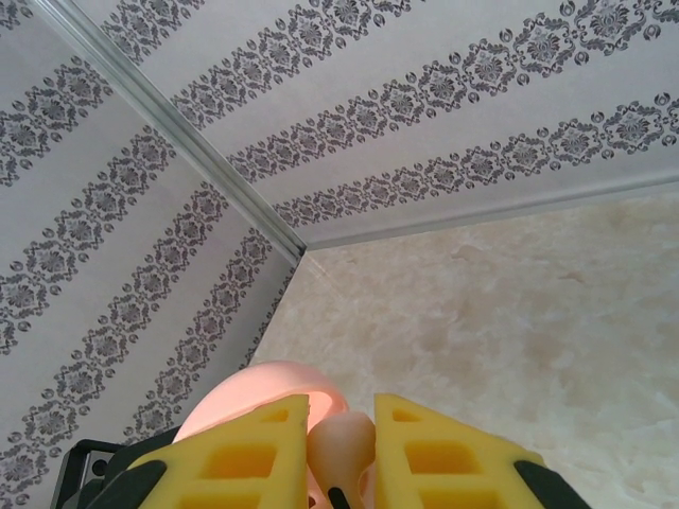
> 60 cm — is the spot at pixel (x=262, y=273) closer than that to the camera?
Nope.
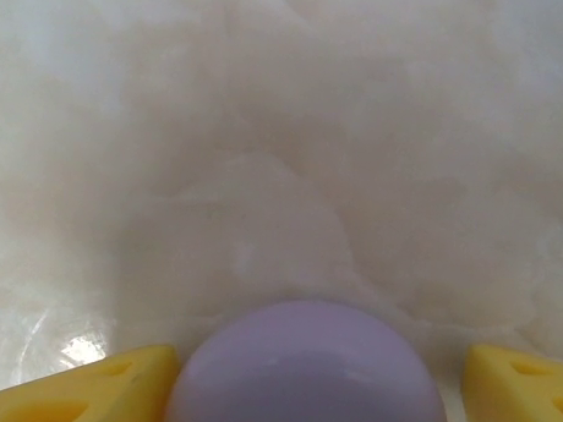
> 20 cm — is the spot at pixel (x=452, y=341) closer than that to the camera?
Yep.
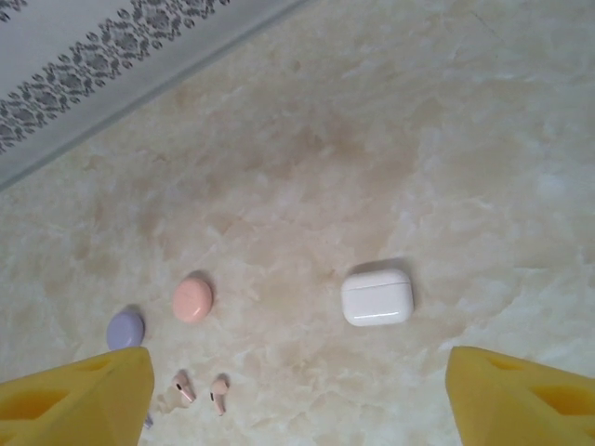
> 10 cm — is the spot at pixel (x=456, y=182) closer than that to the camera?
Nope.
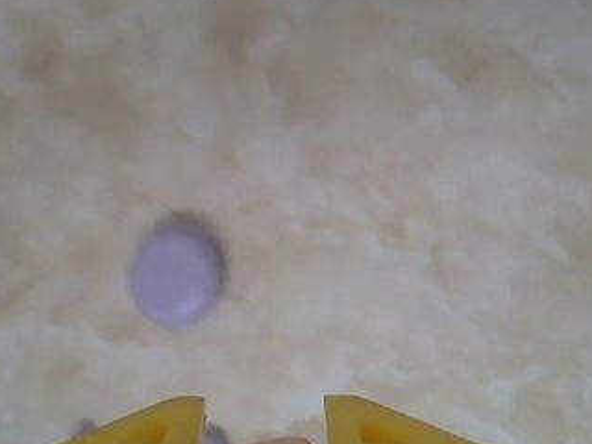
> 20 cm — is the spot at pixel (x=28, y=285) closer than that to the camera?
Nope.
